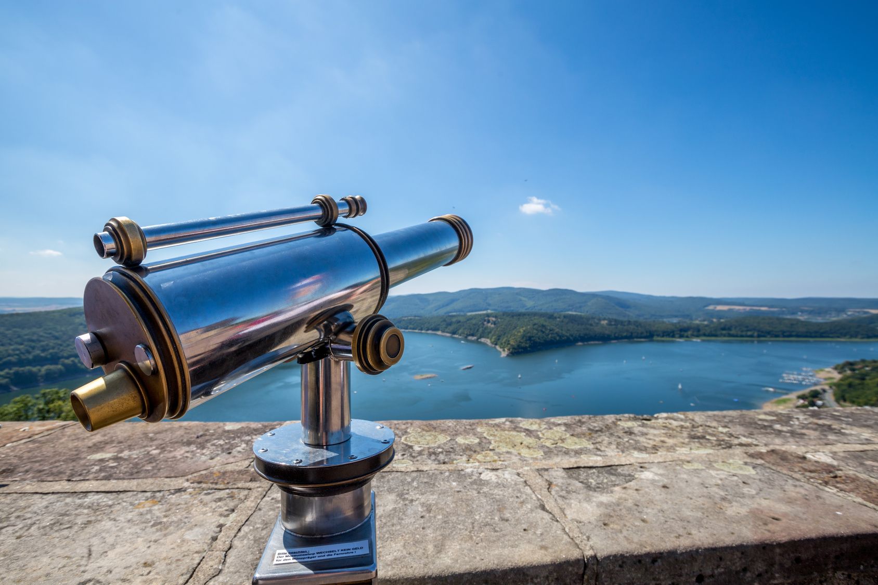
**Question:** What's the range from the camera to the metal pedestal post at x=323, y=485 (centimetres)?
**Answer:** 73.7 centimetres, roughly.

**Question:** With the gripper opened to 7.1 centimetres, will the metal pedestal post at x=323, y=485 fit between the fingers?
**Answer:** No.

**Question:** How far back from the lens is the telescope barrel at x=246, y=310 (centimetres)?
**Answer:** 70.2 centimetres from the camera.

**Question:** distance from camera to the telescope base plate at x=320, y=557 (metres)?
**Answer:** Maybe 0.748 metres.

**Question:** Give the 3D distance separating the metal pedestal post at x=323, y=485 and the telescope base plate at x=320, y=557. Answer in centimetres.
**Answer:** Straight line: 10.5 centimetres.

